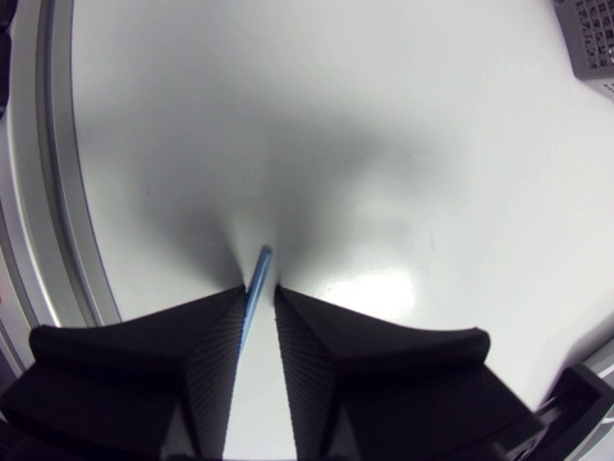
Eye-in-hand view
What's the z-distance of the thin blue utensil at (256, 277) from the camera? 11.1 cm.
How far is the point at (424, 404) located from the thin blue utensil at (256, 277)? 8.4 cm.
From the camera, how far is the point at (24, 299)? 7.4 cm.
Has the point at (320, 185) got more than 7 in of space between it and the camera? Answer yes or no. No.
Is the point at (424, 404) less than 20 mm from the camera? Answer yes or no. No.
